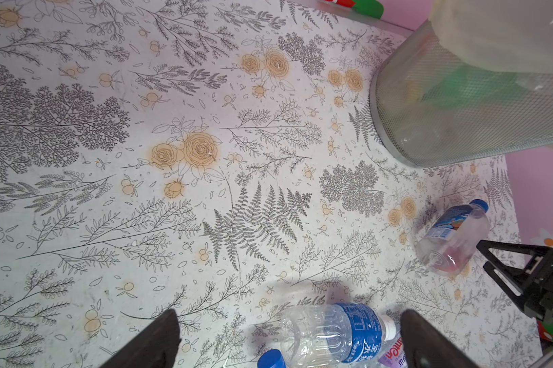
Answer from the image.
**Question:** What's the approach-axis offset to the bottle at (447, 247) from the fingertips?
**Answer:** 23.0 centimeters.

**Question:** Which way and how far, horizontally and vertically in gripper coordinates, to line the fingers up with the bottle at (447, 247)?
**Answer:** 25.2 centimeters right, 15.9 centimeters down.

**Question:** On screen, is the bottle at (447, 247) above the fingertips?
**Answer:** Yes.

